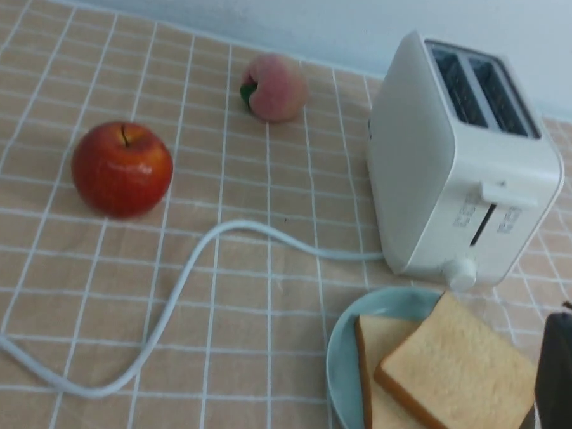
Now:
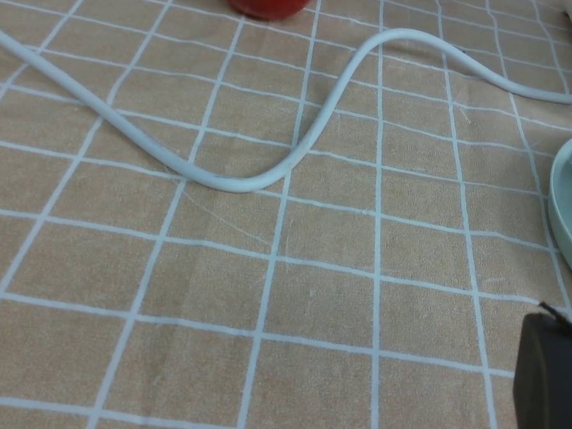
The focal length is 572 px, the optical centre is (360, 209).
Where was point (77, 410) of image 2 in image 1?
out of view
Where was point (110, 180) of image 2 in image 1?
[6, 403]
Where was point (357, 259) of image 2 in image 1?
out of view
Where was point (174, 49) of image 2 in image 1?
[50, 268]
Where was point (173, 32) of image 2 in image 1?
[49, 246]
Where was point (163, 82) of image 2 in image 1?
[42, 303]
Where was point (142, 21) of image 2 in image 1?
[25, 239]
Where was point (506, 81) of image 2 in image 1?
[314, 249]
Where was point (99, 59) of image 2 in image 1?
out of view
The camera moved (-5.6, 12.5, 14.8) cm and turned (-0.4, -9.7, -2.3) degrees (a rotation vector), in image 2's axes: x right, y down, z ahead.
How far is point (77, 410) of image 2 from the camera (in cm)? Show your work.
Match in image 1: out of view, so can't triangulate
Depth by eye ≈ 18.3 cm
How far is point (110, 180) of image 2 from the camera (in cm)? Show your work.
Match in image 1: (6, 403)
Lens distortion: small
Corrected for the turn = (6, 403) rotated by (0.4, 9.7, 2.3) degrees = (122, 371)
Shift in y = 371 − 180 = 191 px
Pixels from centre = 371 − 209 = 162 px
Depth = (focal length × move down − pixels from centre × move ahead) ÷ shift = (572 × 12.5 − 162 × 14.8) ÷ 191 = (7150 − 2397.6) ÷ 191 = 4752.4 ÷ 191 = 24.9 cm
